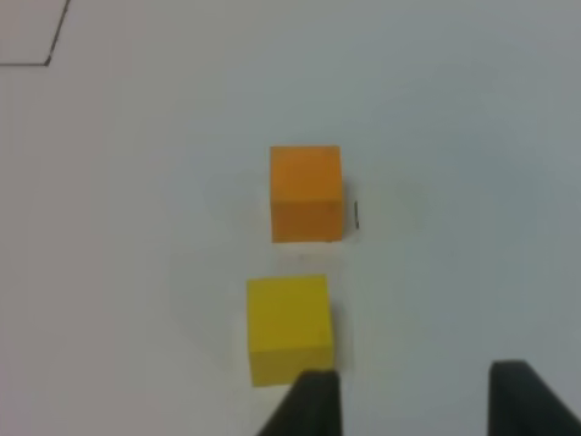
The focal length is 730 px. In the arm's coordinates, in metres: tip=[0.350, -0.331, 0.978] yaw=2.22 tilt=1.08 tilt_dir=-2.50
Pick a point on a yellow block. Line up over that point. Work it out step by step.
Yellow block: at (288, 329)
Spot straight below the gripper: below the image
Gap right in the image ≈ -0.042 m
Gap up in the image ≈ 0.128 m
Image right, in the arm's axes = (cos(yaw), sin(yaw)) = (cos(2.22), sin(2.22)) = (-0.605, 0.797)
Image up, in the arm's axes = (-sin(yaw), cos(yaw)) = (-0.797, -0.605)
Move = gap right * image right + gap up * image up = -0.042 * (-0.605, 0.797) + 0.128 * (-0.797, -0.605) = (-0.077, -0.111) m
Target = tip + move = (0.350, -0.331) + (-0.077, -0.111) = (0.273, -0.442) m
Length of the move = sqrt((-0.077)^2 + (-0.111)^2) = 0.135 m
Lined up to begin with (within 0.02 m)? 0.135 >= 0.02, so no
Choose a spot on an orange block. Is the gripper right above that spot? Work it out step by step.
Orange block: at (305, 191)
Spot straight below the gripper: below the image
Gap right in the image ≈ -0.038 m
Gap up in the image ≈ 0.210 m
Image right, in the arm's axes = (cos(yaw), sin(yaw)) = (cos(2.22), sin(2.22)) = (-0.605, 0.797)
Image up, in the arm's axes = (-sin(yaw), cos(yaw)) = (-0.797, -0.605)
Move = gap right * image right + gap up * image up = -0.038 * (-0.605, 0.797) + 0.210 * (-0.797, -0.605) = (-0.144, -0.157) m
Target = tip + move = (0.350, -0.331) + (-0.144, -0.157) = (0.206, -0.488) m
Length of the move = sqrt((-0.144)^2 + (-0.157)^2) = 0.213 m
Lined up (within 0.02 m)? 0.213 >= 0.02, so no
